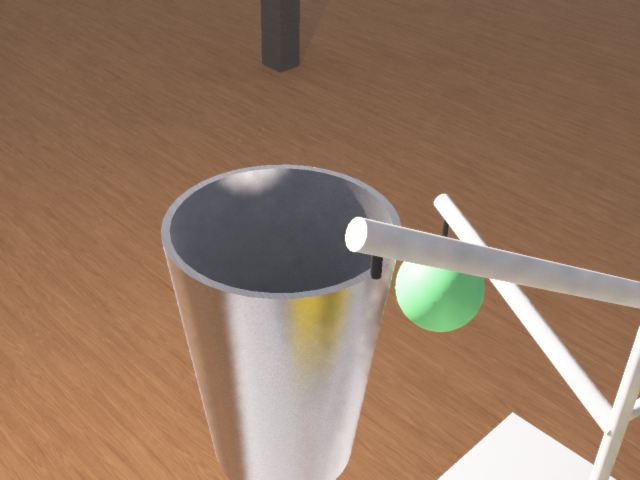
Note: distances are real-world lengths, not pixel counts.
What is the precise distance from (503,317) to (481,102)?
1294 millimetres

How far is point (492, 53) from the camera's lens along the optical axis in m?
3.537

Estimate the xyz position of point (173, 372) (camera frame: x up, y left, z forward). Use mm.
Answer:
(-309, 342, 1876)

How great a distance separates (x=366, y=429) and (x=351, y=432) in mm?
1469

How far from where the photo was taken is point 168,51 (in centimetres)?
347.3

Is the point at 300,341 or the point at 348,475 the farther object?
the point at 348,475

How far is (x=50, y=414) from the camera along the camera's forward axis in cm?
176.2

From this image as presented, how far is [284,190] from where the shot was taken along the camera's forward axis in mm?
318

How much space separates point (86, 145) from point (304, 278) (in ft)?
8.466

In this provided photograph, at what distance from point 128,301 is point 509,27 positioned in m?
2.505

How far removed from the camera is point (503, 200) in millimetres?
2533

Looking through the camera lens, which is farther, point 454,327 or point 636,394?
point 454,327

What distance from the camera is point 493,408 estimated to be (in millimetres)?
1805

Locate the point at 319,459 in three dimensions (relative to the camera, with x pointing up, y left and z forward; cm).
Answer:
(-8.5, 0.0, 31.1)

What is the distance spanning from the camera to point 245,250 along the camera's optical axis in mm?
327

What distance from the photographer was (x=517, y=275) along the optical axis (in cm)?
28.1

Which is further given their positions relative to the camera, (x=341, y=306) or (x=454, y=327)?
(x=454, y=327)
